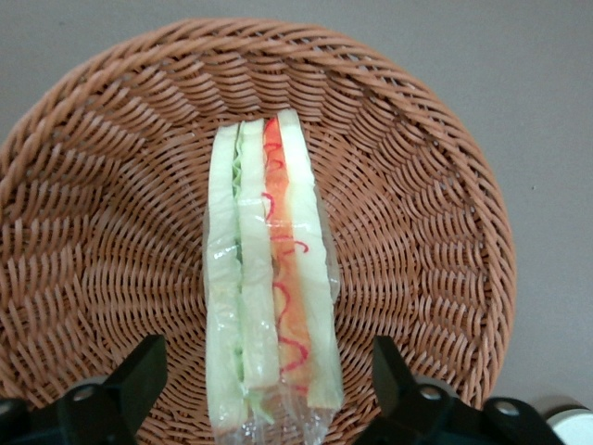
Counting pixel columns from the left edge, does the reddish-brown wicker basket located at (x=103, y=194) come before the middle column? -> Yes.
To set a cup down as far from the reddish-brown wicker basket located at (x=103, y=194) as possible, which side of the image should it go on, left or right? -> Right.
